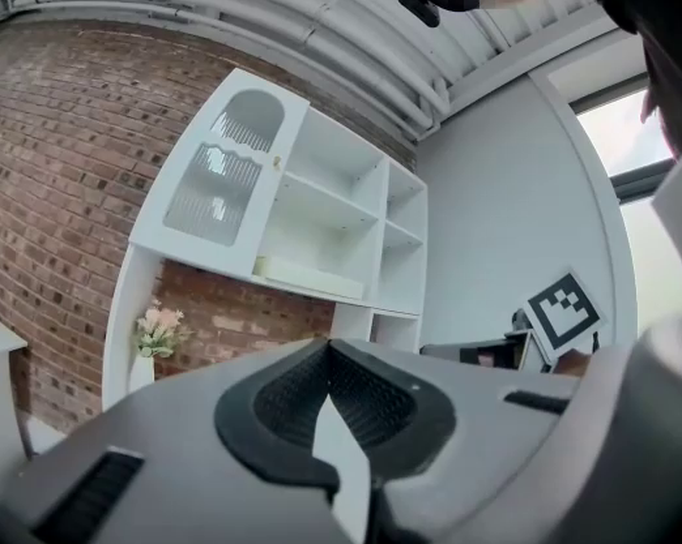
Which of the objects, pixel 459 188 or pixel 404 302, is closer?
pixel 404 302

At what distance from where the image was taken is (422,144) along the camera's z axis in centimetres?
146.3

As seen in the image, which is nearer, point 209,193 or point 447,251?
point 209,193

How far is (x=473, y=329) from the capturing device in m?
0.930

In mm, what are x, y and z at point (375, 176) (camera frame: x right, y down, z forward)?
(159, -421, 807)

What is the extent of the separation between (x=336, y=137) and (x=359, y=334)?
78.0 centimetres

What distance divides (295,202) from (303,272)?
29.8 cm

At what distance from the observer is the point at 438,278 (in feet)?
3.829

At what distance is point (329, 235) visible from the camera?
2.845 feet

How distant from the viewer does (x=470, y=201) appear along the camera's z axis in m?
1.061

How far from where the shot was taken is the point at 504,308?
0.826m

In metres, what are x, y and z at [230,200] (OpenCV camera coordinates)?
(-0.279, -0.177, 0.431)

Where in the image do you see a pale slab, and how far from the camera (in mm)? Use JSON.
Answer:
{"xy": [311, 275], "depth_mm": 555}

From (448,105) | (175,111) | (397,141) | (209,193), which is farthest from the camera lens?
(397,141)

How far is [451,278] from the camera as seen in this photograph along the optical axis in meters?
1.095

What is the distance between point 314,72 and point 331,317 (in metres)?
1.535

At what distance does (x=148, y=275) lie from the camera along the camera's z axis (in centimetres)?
43.6

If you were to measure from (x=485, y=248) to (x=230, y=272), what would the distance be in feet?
3.909
